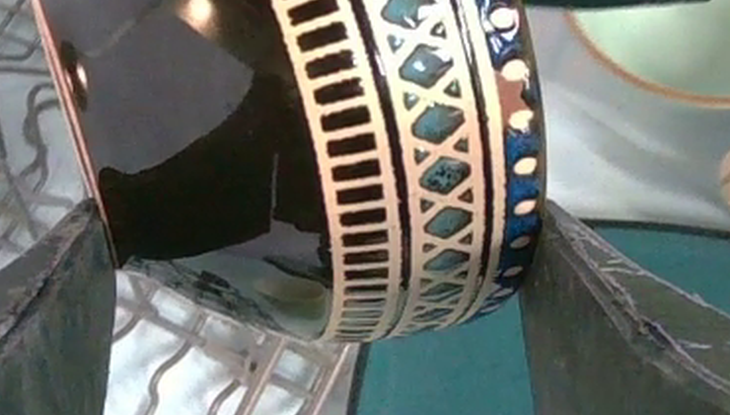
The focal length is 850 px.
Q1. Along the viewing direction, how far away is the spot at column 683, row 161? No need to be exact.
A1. 14 inches.

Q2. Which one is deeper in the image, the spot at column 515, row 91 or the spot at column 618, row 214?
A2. The spot at column 618, row 214.

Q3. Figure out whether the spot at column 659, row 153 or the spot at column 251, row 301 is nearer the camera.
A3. The spot at column 251, row 301.

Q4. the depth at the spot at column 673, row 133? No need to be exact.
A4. 15 inches.

